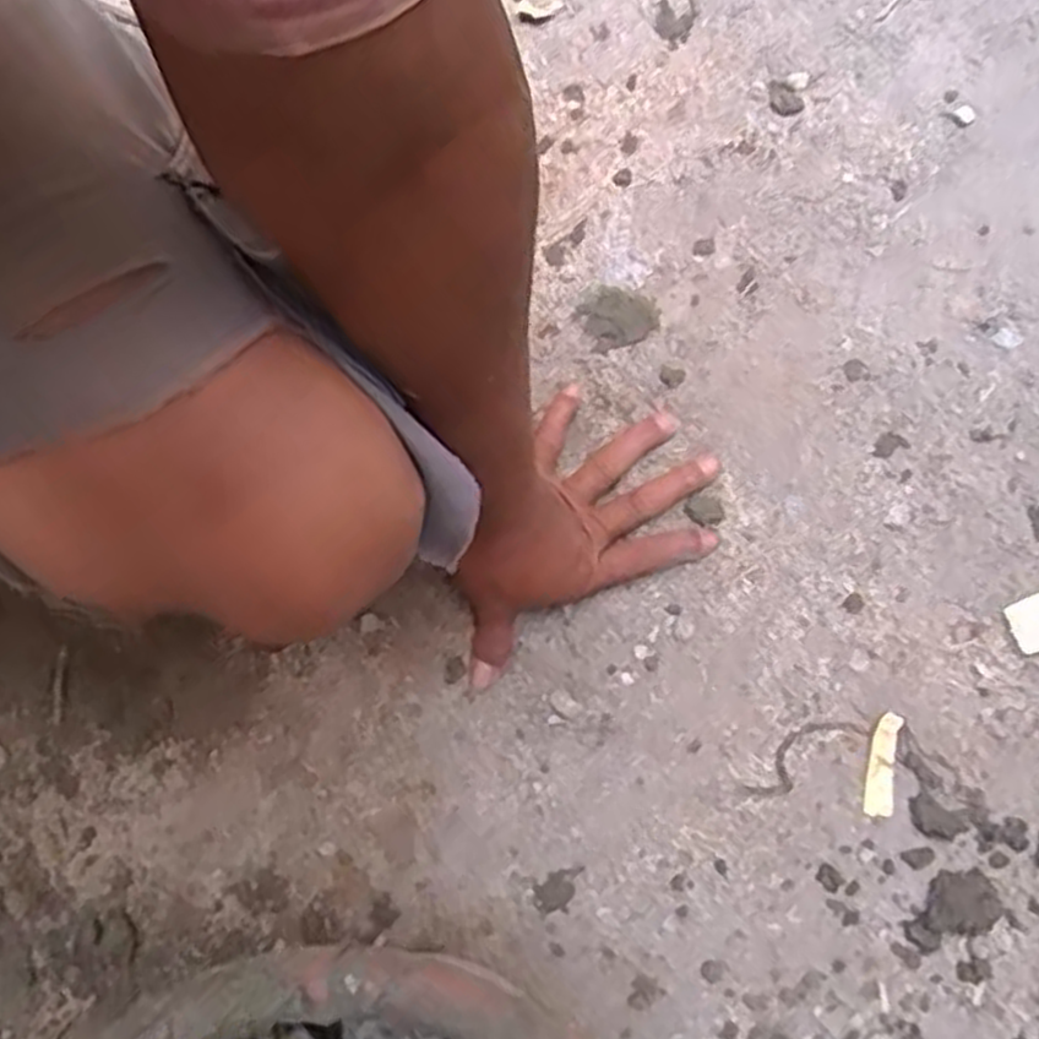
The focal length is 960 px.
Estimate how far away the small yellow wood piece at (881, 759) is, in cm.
54.6
